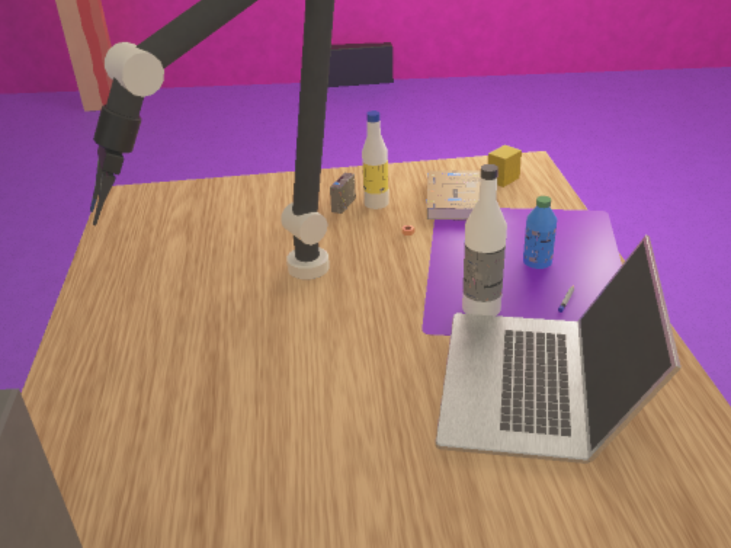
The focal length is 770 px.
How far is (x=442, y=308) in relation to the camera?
59.47 inches

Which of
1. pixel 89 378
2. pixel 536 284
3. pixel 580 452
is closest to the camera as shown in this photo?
pixel 580 452

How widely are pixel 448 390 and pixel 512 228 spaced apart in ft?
1.932

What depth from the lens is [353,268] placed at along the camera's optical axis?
164.9 centimetres

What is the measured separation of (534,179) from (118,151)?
1098 mm

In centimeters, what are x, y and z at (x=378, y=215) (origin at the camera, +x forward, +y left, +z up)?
(183.8, -3.1, 13.9)

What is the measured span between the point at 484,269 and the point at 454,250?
11.01 inches

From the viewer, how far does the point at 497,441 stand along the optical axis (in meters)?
1.190

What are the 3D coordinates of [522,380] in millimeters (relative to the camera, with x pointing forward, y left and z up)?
(1305, -269, -182)

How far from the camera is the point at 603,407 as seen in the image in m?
1.176

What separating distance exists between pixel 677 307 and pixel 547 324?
131.6cm

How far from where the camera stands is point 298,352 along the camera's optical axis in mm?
1416

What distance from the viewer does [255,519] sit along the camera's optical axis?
109.9 cm

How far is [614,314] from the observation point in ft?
4.244

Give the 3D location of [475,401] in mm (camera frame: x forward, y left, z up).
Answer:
(1267, -184, -212)

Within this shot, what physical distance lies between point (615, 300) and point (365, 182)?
730 millimetres

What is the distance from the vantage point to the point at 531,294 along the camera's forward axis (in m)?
1.540

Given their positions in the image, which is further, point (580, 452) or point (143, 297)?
point (143, 297)

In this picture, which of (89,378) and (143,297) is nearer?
(89,378)

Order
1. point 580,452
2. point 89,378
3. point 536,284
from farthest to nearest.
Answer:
1. point 536,284
2. point 89,378
3. point 580,452

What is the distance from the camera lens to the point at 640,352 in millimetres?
1143

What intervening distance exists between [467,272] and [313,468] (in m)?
0.487
